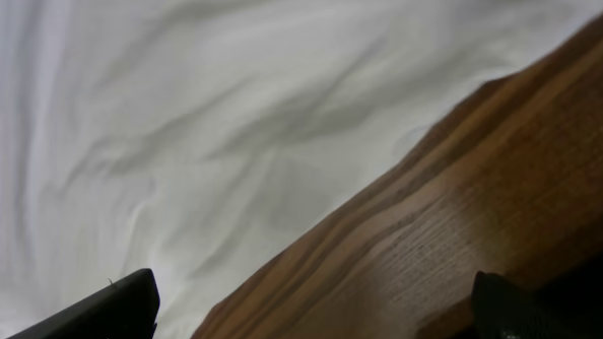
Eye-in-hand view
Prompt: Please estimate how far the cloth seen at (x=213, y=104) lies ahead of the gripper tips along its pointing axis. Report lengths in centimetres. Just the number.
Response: 9.6

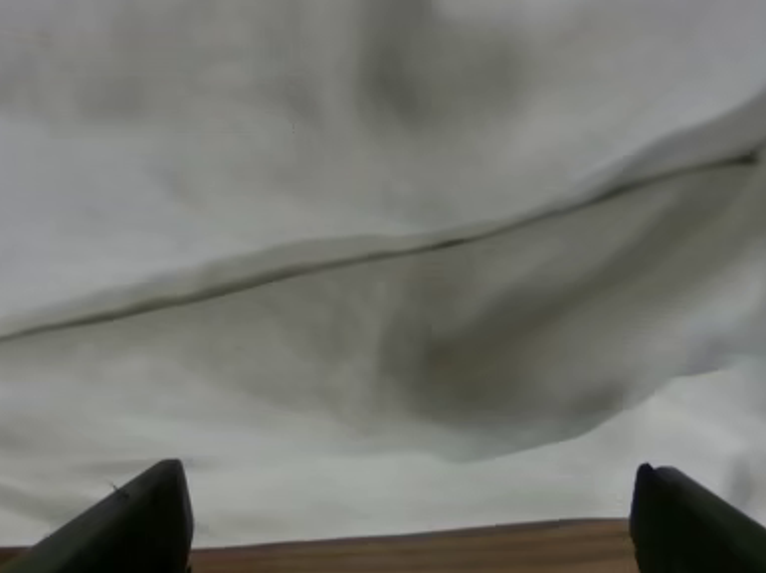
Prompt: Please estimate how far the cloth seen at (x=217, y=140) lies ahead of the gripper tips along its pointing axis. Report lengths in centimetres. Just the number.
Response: 5.8

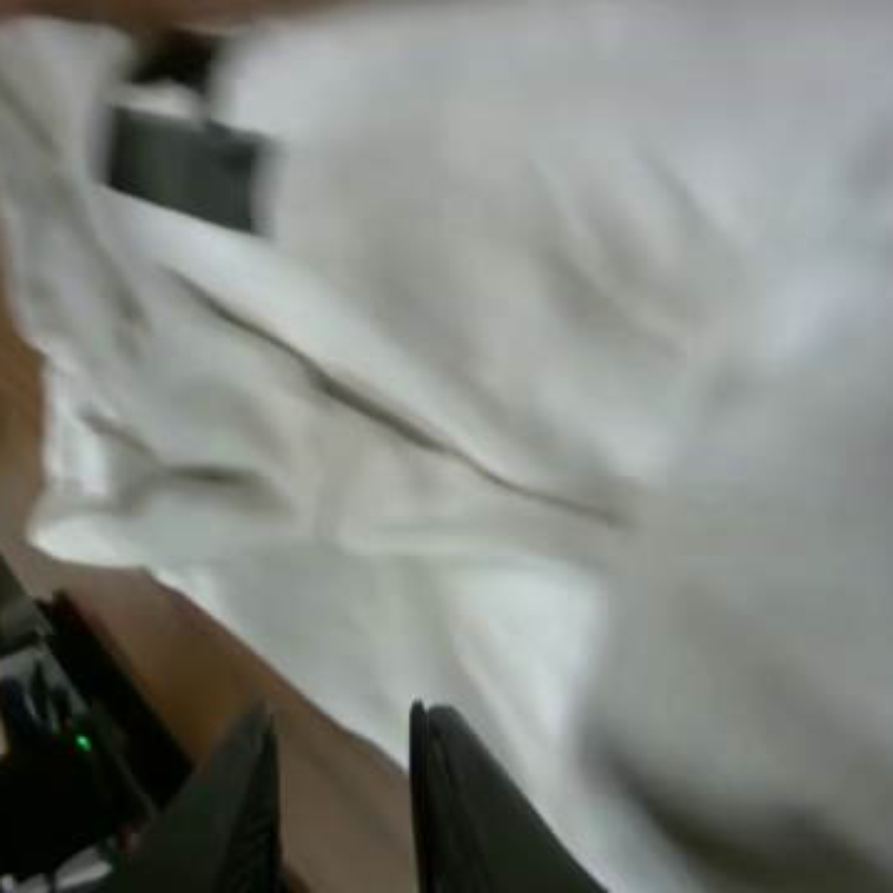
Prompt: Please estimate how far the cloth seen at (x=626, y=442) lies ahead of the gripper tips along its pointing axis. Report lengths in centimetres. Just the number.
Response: 4.4

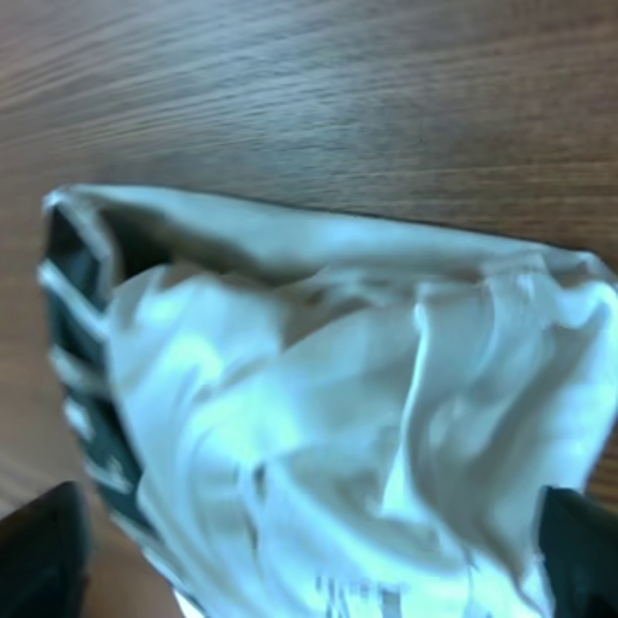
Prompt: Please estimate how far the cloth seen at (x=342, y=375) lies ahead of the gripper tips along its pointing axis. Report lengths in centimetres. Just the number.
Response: 3.6

